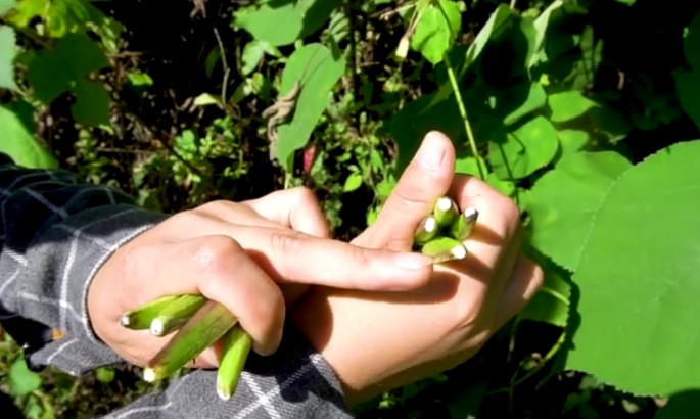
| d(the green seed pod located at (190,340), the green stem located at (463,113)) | 29cm. |
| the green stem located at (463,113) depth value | 78cm. |
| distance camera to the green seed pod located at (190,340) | 54cm. |
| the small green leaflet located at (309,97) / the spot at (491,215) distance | 24cm. |
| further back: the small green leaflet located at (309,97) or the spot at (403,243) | The small green leaflet located at (309,97). |
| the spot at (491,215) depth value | 60cm. |
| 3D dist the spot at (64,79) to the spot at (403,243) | 38cm. |
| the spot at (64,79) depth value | 90cm. |
